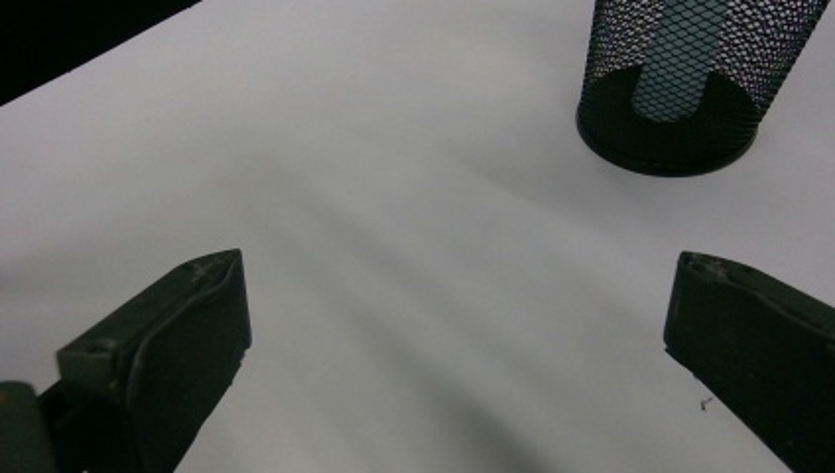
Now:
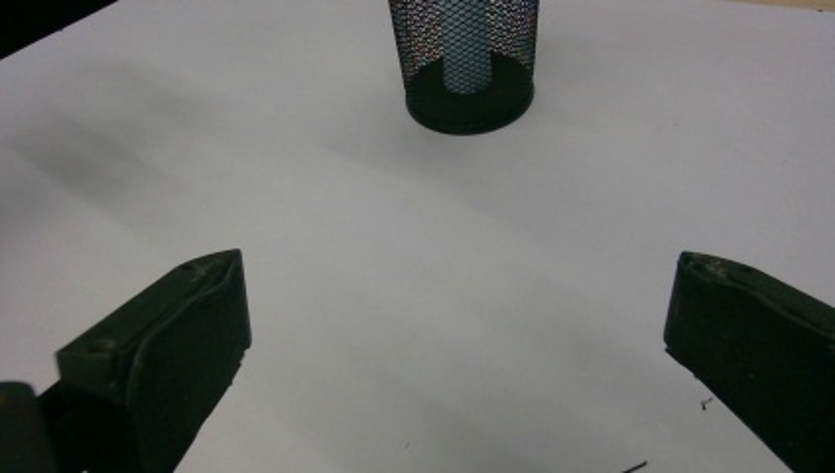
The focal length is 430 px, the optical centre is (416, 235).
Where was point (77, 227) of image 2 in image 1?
[198, 236]
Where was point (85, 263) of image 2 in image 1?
hidden
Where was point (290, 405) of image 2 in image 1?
out of view
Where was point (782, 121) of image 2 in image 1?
out of view
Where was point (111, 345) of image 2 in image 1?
on the gripper
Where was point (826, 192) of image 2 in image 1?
out of view
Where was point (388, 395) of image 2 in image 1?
out of view
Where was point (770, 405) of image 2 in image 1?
on the gripper
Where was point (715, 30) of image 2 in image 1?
out of view
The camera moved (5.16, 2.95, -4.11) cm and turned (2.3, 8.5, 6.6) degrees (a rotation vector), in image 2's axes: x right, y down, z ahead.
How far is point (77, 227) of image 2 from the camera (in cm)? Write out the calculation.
Same point in image 1: (198, 236)
Lens distortion: small
Without the rotation = (198, 236) rotated by (-2.3, -8.5, -6.6) degrees = (113, 286)
Shift in y = 286 - 227 = 59 px
Pixels from centre = 286 - 235 = 51 px
Depth = (focal length * move down - pixels from centre * move ahead) / shift = (430 * 2.95 - 51 * (-4.11)) / 59 = (1268.5 - (-209.61)) / 59 = 1478.11 / 59 = 25.1 cm
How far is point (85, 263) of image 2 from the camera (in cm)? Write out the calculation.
Same point in image 1: hidden, so can't triangulate
Depth by eye: about 23.6 cm
